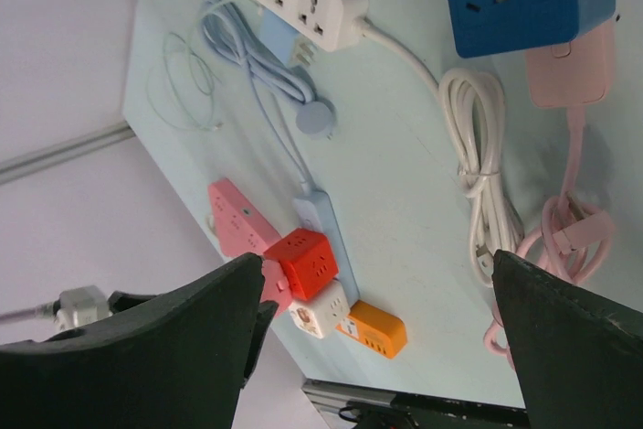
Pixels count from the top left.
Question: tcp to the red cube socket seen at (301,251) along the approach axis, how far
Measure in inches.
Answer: ~6.9 in

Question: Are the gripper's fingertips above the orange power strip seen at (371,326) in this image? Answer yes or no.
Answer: Yes

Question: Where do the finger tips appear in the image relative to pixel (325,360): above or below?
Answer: Above

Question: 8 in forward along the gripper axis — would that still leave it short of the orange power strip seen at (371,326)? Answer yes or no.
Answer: No

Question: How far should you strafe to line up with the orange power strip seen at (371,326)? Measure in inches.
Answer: Left: 0.4 in

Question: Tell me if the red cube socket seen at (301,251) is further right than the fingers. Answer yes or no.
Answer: No

